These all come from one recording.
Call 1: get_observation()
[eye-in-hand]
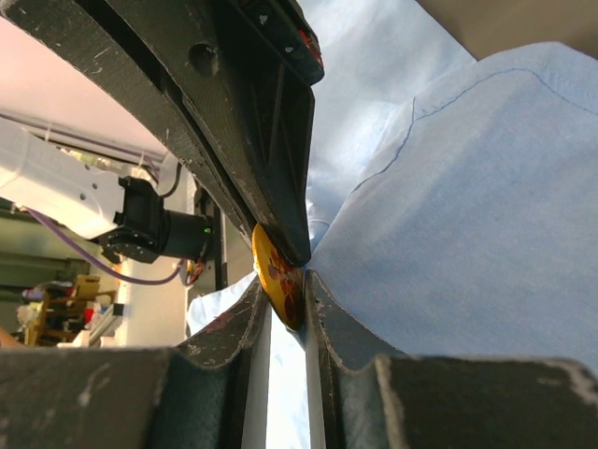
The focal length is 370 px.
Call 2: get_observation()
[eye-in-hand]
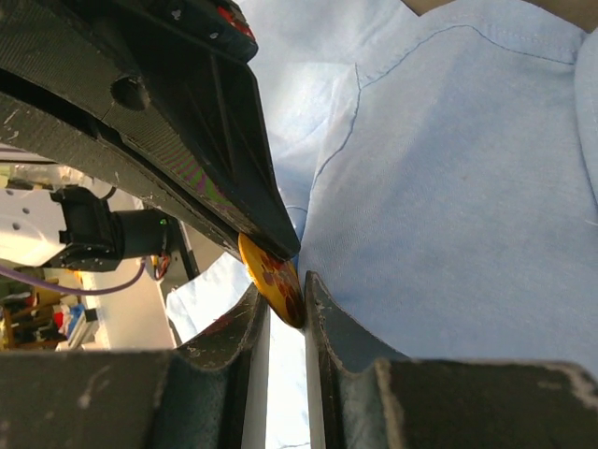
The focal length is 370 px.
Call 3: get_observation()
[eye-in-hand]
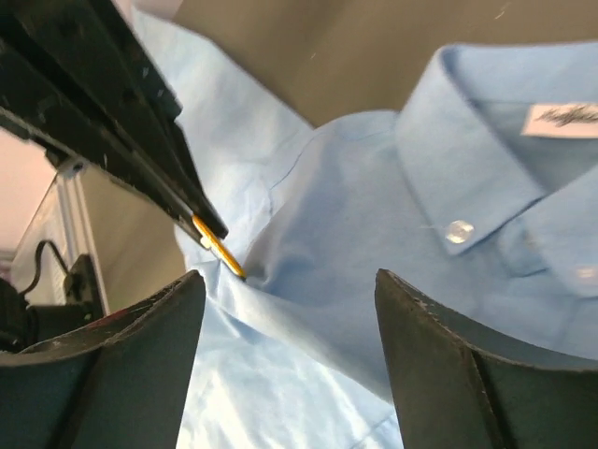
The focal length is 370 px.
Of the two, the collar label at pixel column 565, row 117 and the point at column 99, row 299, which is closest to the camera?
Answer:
The collar label at pixel column 565, row 117.
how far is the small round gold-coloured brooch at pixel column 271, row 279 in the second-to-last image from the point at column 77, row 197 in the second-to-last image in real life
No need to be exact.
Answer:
360 millimetres.
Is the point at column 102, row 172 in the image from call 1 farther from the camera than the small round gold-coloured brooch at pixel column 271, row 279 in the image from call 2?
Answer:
Yes.
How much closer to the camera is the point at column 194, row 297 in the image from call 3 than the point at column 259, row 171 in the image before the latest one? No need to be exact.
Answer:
21 millimetres.
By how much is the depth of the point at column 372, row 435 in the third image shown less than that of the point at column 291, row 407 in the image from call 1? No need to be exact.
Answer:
107 millimetres.
